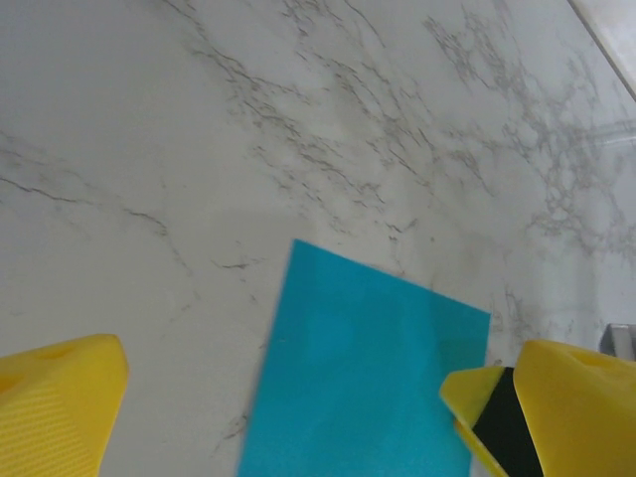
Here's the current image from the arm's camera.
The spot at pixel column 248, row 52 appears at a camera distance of 18 centimeters.
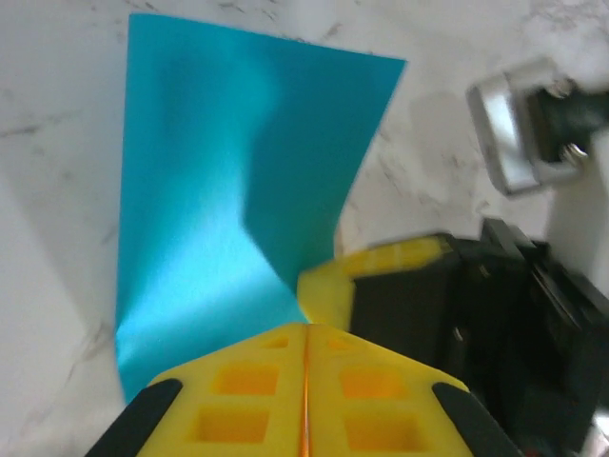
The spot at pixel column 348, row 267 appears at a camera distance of 15 centimeters.
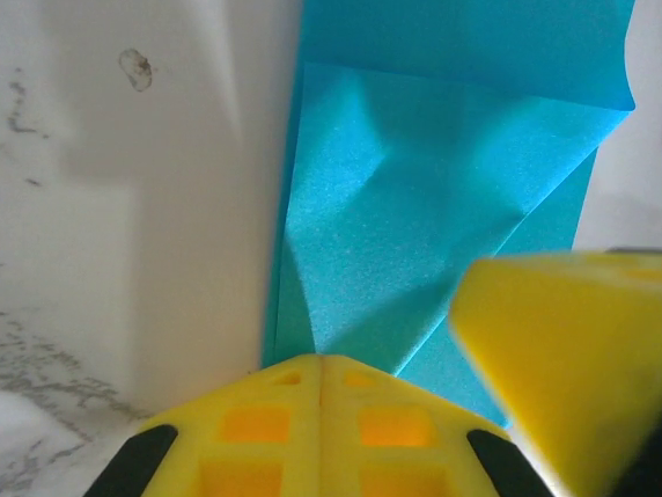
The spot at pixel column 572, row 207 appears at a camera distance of 13 centimeters.
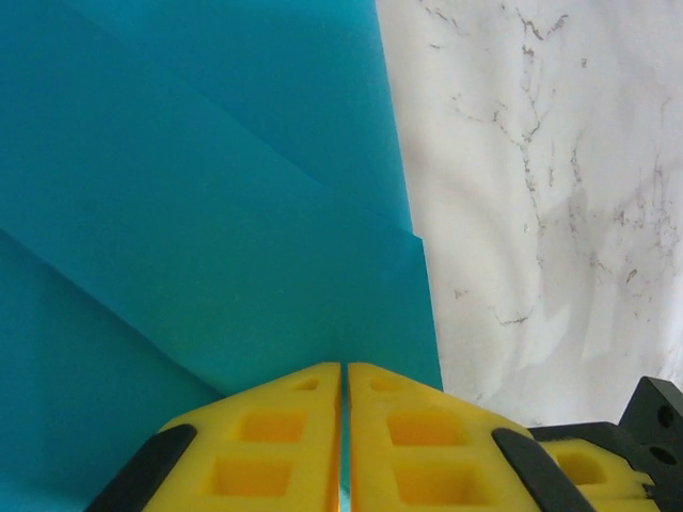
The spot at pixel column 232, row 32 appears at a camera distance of 7 centimeters.
